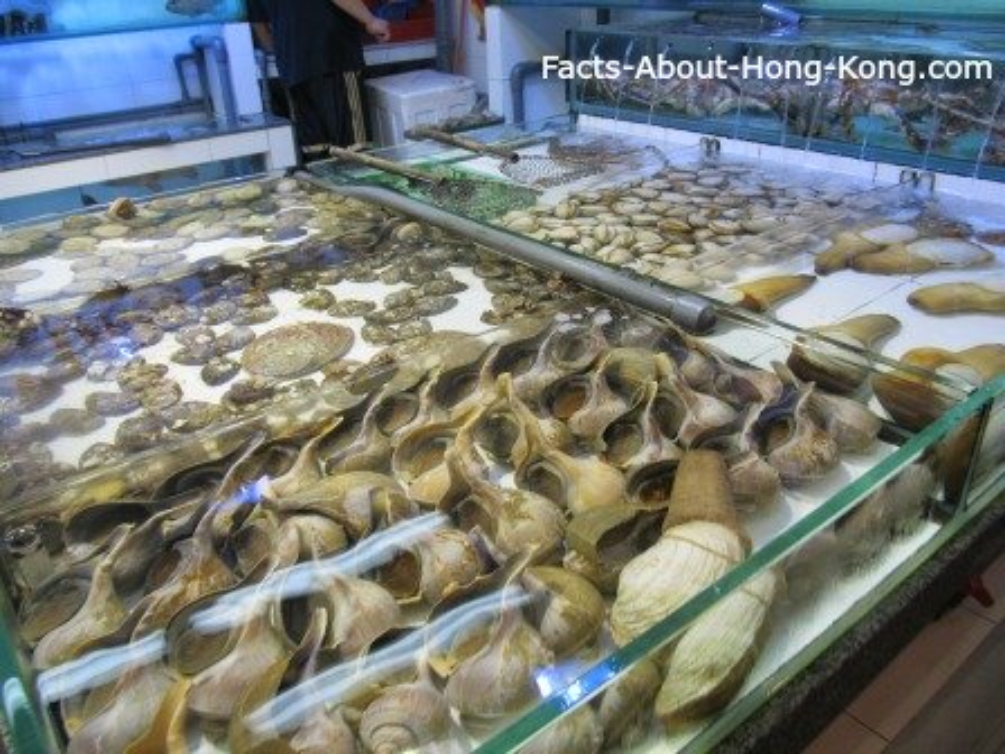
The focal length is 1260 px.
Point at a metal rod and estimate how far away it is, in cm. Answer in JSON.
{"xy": [555, 261], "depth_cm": 287.2}
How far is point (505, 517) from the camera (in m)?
2.017
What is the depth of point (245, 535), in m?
2.028
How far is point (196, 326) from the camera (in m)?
2.901
